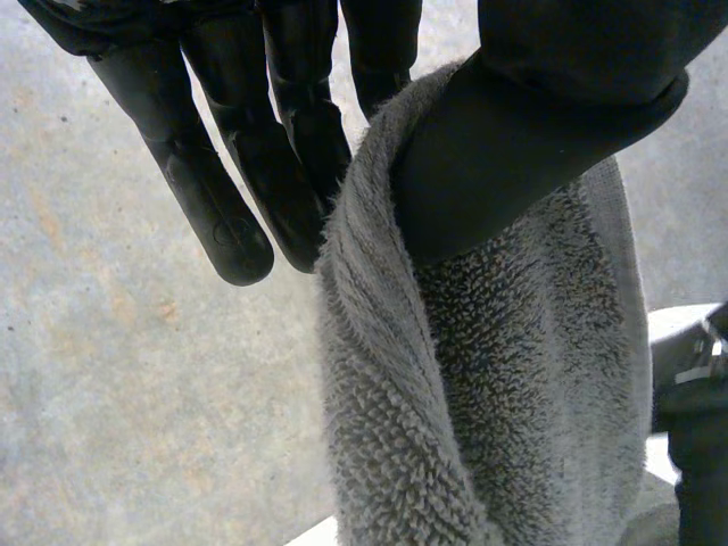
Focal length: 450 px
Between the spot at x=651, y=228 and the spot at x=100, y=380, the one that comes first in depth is the spot at x=100, y=380.
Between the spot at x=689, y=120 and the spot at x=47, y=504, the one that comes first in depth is the spot at x=47, y=504.
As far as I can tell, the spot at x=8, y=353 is 619 mm from the camera.
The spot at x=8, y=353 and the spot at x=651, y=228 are 1241 mm apart.
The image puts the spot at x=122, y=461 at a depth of 640 mm.
